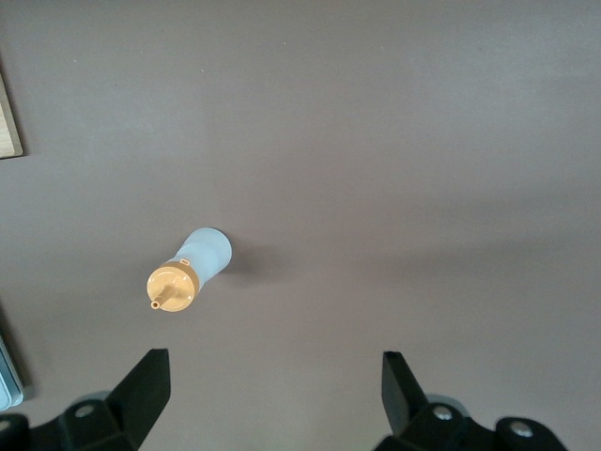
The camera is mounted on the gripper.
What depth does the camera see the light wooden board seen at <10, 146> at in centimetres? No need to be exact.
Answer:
About 51 cm
